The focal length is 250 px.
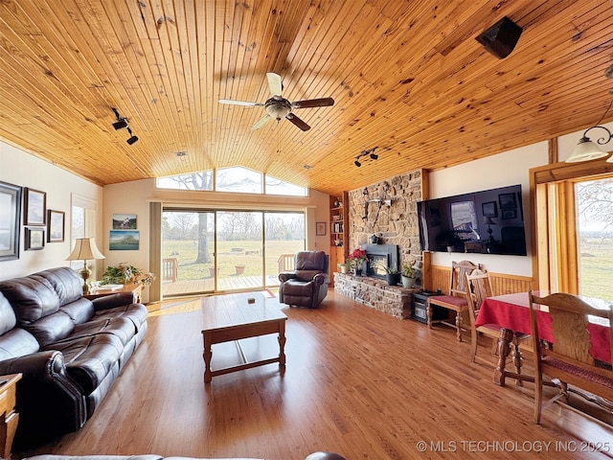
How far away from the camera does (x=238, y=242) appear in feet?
20.8

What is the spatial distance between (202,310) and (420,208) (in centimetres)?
371

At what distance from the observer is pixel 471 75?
2182 millimetres

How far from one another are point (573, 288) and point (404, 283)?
6.81 feet

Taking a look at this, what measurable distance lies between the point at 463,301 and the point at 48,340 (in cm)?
462

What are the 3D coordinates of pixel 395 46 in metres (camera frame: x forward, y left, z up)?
(2.01, -0.70, 1.45)

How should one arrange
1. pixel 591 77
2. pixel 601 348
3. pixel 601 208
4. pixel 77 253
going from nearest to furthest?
1. pixel 601 348
2. pixel 591 77
3. pixel 601 208
4. pixel 77 253

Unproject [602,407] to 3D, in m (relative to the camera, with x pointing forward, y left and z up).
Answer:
(2.00, -2.33, -1.40)

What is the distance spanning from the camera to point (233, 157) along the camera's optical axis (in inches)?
214

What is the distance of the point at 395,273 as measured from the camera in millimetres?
4727

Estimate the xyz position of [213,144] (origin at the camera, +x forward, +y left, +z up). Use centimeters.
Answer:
(439, 161, 148)

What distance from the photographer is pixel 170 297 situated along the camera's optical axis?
567cm

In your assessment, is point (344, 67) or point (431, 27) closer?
point (431, 27)

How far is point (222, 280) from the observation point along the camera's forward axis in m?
6.17

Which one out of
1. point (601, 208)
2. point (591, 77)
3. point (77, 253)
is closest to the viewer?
point (591, 77)

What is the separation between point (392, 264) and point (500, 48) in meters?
3.92

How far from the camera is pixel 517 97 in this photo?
236 cm

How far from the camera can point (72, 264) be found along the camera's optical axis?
161 inches

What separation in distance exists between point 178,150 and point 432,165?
429 centimetres

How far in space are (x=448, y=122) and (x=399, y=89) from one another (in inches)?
33.6

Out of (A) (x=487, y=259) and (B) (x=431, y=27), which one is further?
(A) (x=487, y=259)

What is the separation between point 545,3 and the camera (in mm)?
1540

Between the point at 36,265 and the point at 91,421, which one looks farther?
the point at 36,265
